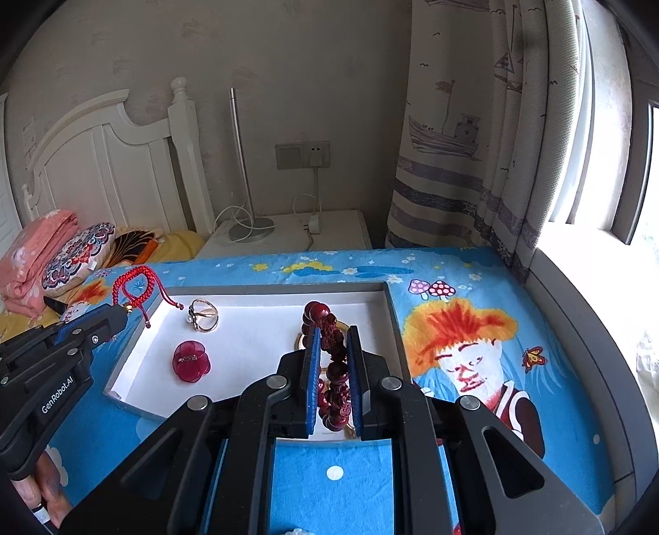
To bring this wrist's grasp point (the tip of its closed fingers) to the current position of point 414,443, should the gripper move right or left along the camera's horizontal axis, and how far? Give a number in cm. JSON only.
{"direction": "right", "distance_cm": 1.8}

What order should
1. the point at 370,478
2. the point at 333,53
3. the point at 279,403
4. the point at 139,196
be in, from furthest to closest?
the point at 139,196 > the point at 333,53 > the point at 370,478 > the point at 279,403

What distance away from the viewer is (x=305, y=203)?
0.848 m

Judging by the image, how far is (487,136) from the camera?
394 millimetres

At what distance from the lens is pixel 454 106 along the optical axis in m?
0.388

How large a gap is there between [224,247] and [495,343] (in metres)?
0.713

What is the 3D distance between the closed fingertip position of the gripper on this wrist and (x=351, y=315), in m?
0.151

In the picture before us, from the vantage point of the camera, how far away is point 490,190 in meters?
0.384

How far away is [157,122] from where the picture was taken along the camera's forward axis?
0.589 meters

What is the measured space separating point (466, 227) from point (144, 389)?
0.631m

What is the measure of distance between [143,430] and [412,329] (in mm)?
303

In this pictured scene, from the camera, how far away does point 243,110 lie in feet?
2.150

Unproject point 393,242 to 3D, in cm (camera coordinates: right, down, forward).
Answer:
(15.2, -7.2, 60.2)

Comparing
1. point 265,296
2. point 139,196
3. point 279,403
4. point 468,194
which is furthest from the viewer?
point 139,196

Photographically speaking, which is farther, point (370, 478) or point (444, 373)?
point (444, 373)

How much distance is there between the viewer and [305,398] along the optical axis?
6.8cm

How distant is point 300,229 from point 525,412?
707mm

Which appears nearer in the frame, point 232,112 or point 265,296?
point 265,296

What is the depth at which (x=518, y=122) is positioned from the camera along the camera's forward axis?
0.808 feet

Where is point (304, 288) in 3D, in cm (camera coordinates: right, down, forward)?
(-2.9, 1.9, 28.4)

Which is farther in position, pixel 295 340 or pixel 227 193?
pixel 227 193

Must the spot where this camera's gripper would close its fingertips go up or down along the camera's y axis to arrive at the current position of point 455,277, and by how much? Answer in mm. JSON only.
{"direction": "up", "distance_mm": 29}

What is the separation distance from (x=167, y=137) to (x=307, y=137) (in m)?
0.487

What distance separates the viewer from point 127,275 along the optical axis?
0.476 feet

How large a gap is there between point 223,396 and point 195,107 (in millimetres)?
866

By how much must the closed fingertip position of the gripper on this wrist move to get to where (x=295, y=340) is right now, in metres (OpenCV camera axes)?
(-0.037, 0.034, 0.126)

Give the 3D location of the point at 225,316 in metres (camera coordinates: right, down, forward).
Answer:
(-0.126, 0.053, 0.283)
